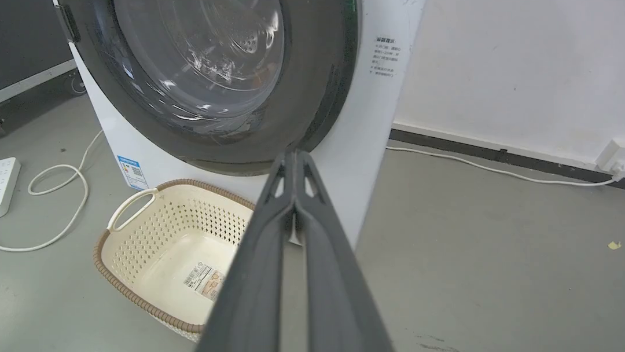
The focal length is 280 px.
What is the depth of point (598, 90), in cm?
71.1
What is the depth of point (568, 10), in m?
0.648
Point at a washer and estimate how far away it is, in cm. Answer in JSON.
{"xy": [241, 35], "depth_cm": 43.8}
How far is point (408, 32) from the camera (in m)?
0.318
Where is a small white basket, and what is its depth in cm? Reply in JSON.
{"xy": [164, 255], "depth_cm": 63.5}
